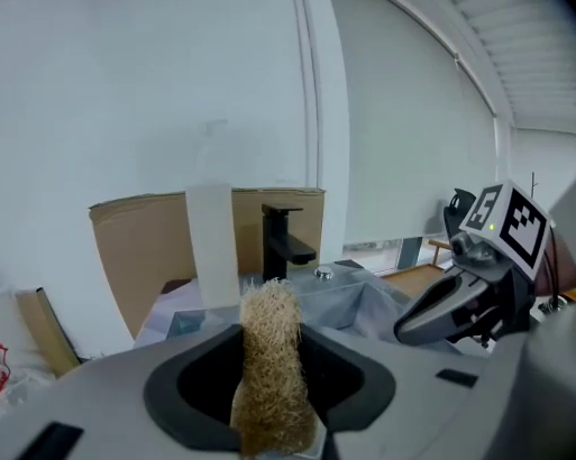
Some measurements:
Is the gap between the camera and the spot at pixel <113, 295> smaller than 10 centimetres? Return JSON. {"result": false}
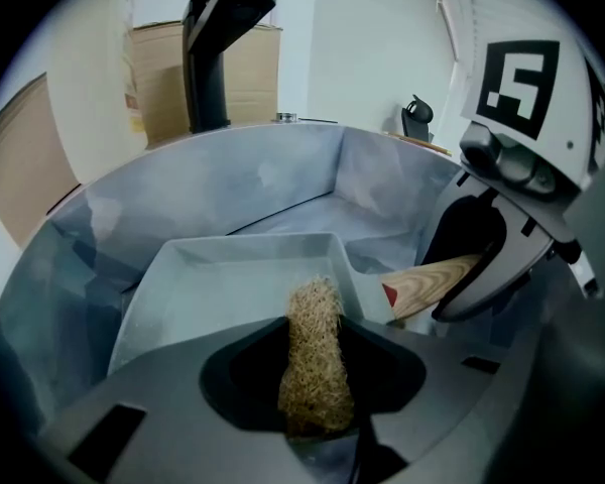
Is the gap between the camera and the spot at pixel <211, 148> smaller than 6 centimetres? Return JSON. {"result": false}
